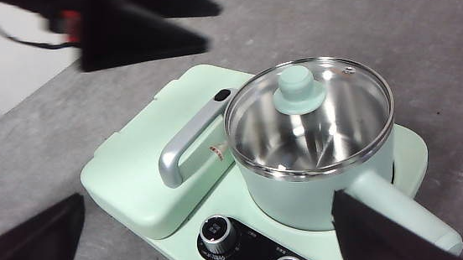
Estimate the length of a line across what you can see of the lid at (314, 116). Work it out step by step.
Physical size ≈ 15.3 cm
Opposite edges: (226, 131), (393, 103)
Size in the image = √((393 - 226)² + (131 - 103)²) = 169 px
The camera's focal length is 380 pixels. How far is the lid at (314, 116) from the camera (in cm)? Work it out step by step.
Depth = focal length · physical size / size in the image = 380 · 15.3 / 169 = 34.4 cm
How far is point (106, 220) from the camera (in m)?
0.535
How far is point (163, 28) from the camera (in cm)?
27.1
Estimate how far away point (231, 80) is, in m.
0.526
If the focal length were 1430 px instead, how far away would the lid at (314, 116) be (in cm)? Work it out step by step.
Depth = focal length · physical size / size in the image = 1430 · 15.3 / 169 = 129.5 cm
